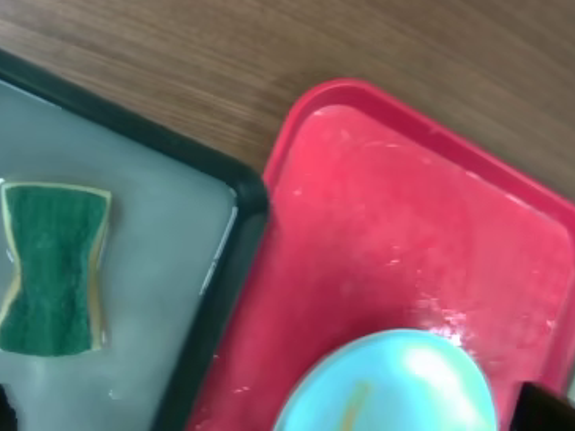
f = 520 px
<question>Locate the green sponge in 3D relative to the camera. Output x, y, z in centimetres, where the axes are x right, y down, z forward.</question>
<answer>(-11.1, 5.0, 26.5)</answer>
